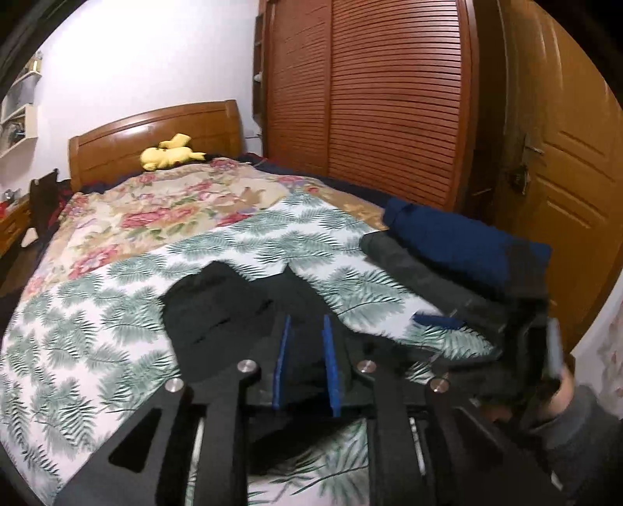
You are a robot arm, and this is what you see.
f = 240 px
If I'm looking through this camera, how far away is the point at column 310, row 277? Depth: 51.7 cm.
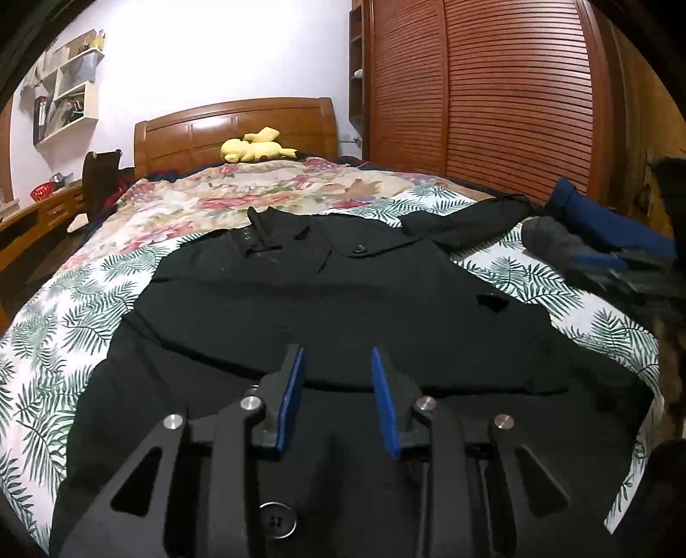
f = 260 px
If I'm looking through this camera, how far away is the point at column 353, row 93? Depth: 167.7 cm.
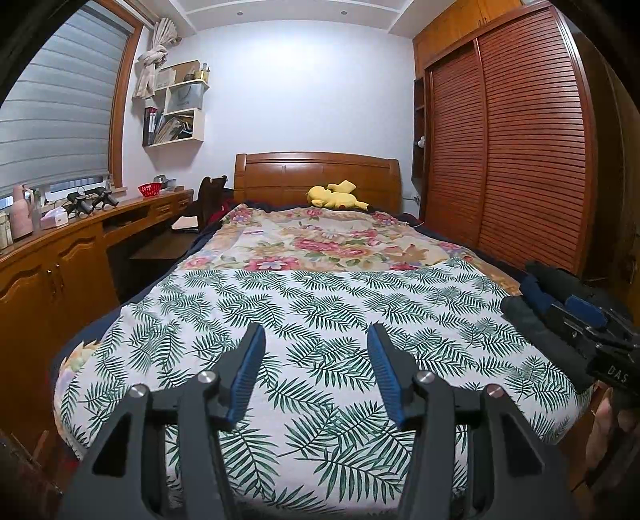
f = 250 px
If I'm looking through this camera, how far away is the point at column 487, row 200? Depth: 109.2 cm.
